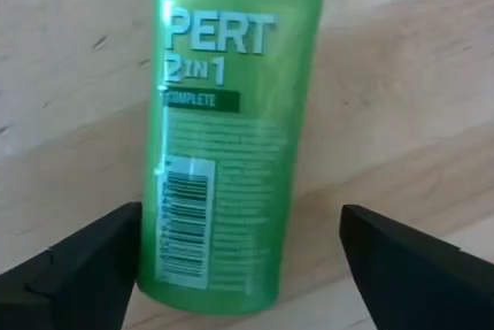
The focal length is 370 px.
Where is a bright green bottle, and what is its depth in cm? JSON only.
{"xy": [229, 138], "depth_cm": 7.8}
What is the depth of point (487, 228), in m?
0.121
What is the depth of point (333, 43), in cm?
10.0
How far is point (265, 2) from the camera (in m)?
0.073
